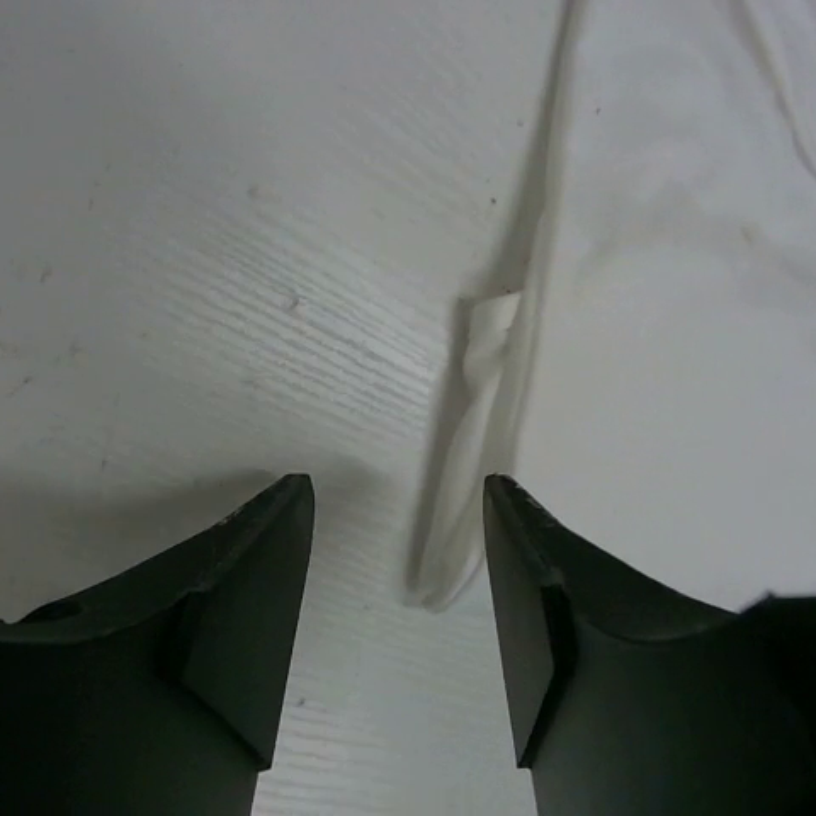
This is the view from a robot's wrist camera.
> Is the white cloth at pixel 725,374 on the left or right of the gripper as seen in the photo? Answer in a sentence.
Measured against the claw, the white cloth at pixel 725,374 lies right.
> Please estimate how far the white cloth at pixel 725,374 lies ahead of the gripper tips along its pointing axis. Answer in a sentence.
Counting only the direction the gripper points, the white cloth at pixel 725,374 is ahead of the jaw tips by 8.4 centimeters.
